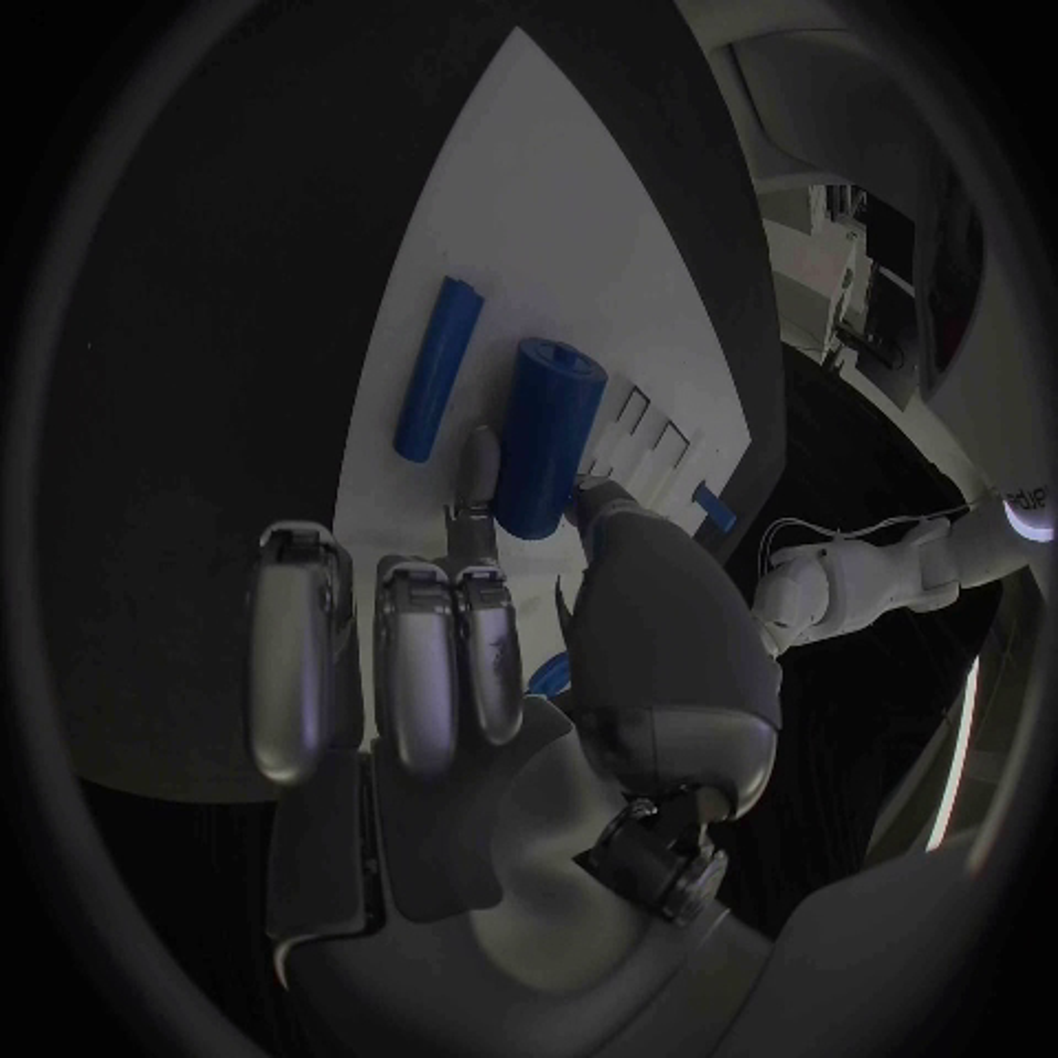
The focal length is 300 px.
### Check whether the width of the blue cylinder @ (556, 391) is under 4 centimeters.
Yep

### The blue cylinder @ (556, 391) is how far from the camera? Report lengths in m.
That's 0.090 meters.

